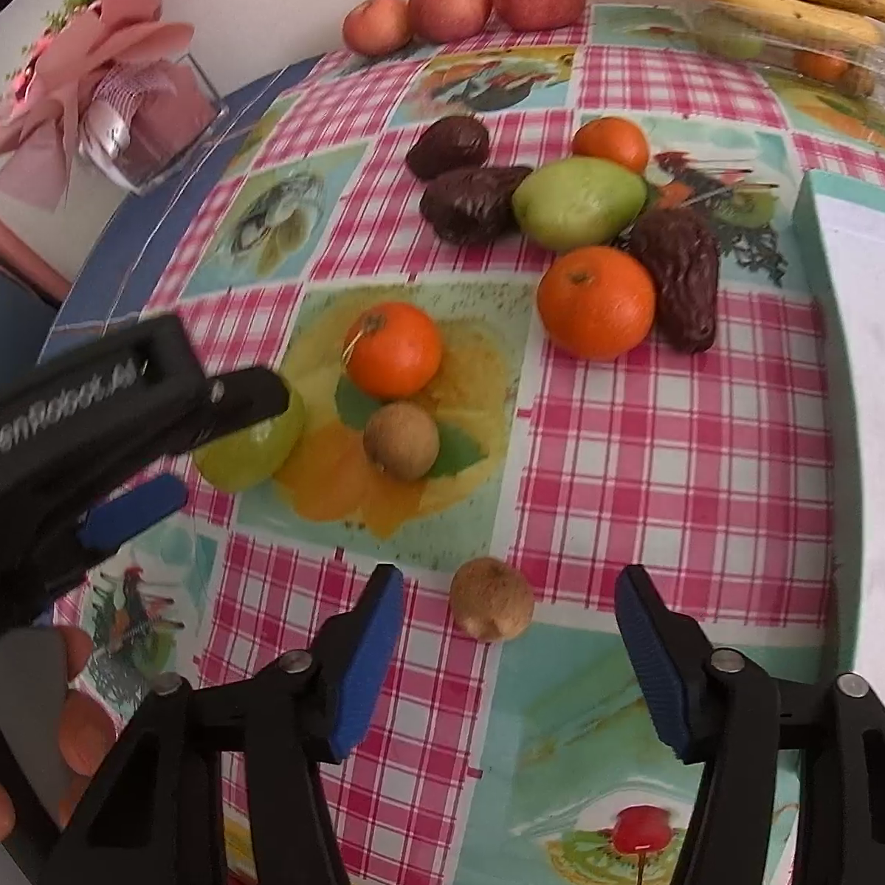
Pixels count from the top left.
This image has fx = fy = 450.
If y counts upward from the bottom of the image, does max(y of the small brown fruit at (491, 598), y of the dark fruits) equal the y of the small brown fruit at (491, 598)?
no

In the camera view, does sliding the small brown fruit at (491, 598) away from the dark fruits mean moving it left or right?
left

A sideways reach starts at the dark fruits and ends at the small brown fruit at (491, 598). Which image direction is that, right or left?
left

